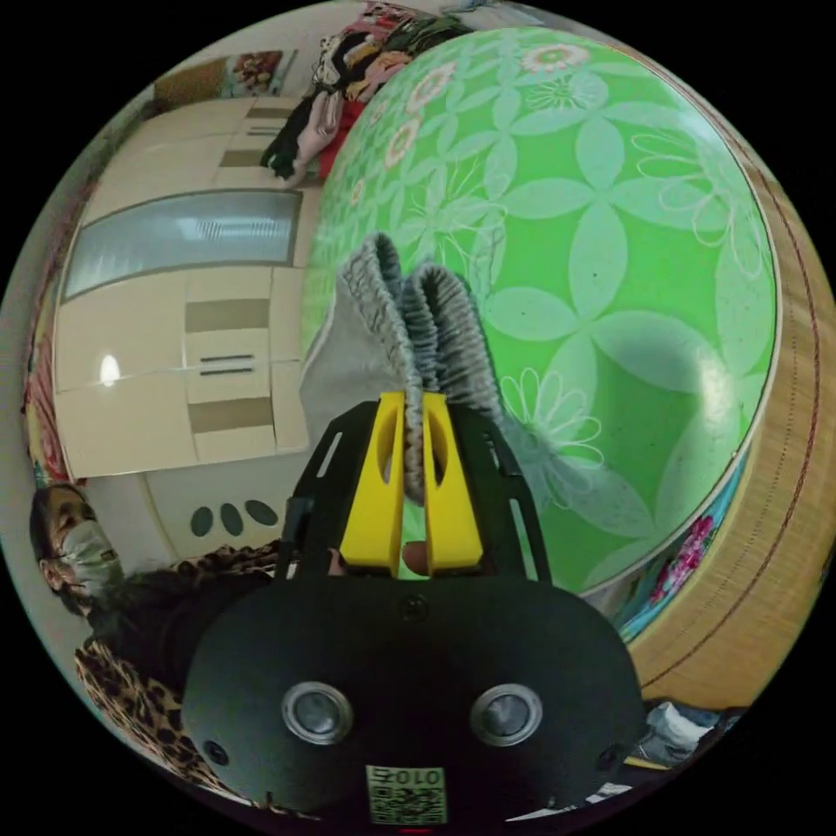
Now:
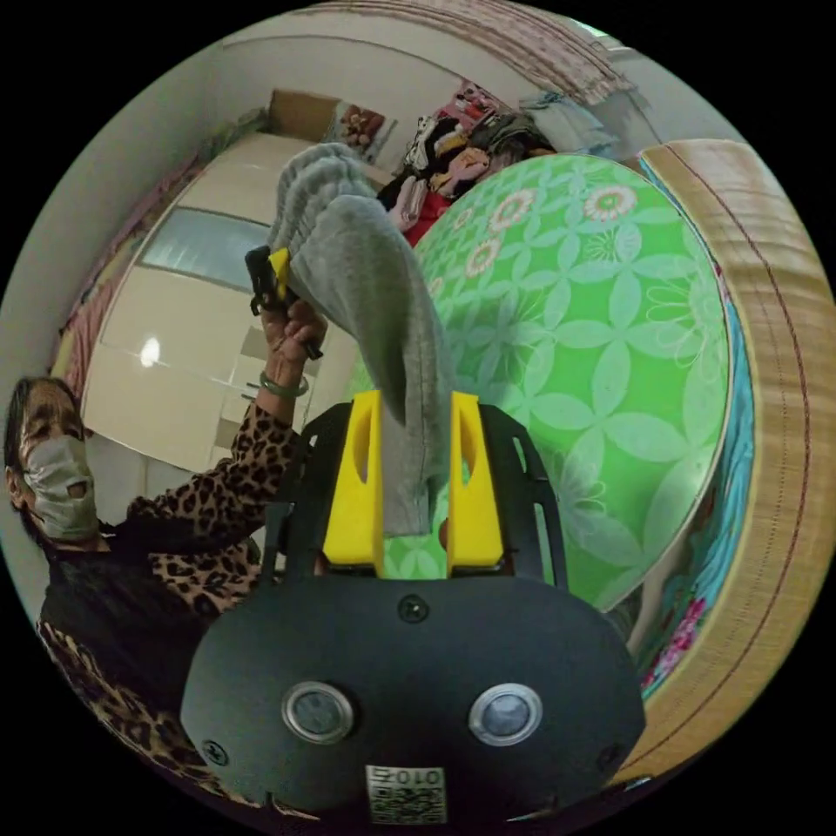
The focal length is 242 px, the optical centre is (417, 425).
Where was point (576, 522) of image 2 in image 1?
[560, 474]
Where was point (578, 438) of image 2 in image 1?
[556, 351]
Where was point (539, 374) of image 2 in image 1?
[488, 264]
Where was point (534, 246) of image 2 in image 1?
[460, 110]
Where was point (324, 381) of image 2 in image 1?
[278, 330]
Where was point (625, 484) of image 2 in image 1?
[632, 424]
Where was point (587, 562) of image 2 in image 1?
[578, 526]
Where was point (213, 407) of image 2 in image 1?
[179, 396]
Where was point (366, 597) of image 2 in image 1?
on the gripper
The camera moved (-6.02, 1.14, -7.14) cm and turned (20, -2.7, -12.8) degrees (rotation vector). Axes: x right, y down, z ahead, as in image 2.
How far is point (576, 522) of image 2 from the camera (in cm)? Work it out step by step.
Match in image 1: (560, 474)
Lens distortion: too large to triangulate
Estimated depth ~ 19.2 cm
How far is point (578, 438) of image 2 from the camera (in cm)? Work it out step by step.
Match in image 1: (556, 351)
Lens distortion: too large to triangulate
Estimated depth ~ 21.4 cm
